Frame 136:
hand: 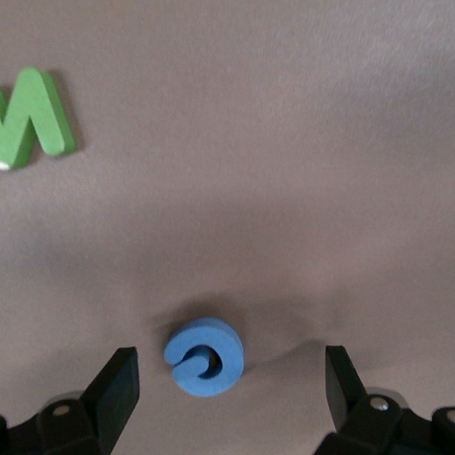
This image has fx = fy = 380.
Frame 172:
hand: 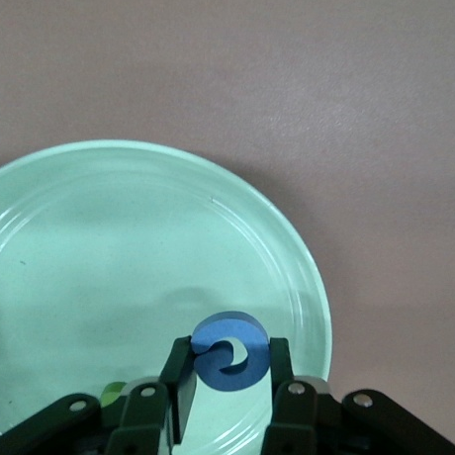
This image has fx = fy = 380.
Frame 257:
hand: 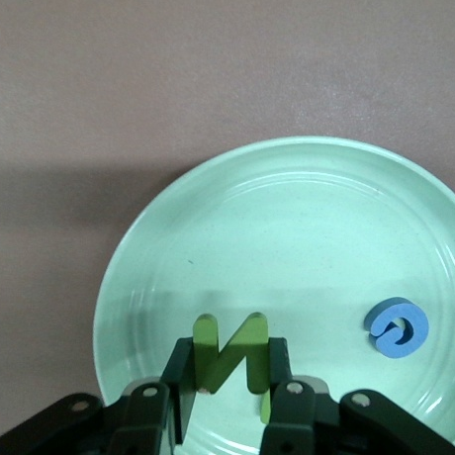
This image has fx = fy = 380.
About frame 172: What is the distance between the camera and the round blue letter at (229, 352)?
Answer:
6 in
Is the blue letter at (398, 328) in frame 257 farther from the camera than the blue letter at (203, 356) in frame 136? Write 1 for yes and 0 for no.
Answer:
1
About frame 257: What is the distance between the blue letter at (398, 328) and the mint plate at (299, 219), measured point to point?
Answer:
3 in
